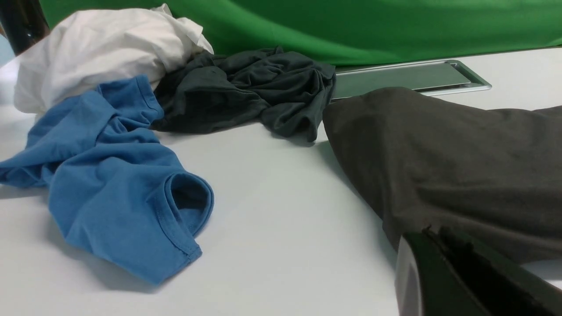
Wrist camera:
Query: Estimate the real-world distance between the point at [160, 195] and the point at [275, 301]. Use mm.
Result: Approx. 148 mm
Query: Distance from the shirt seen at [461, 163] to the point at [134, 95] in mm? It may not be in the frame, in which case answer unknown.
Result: Approx. 383 mm
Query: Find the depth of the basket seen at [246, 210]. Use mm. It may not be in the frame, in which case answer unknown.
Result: unknown
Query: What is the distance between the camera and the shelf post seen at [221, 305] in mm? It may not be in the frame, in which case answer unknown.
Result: unknown
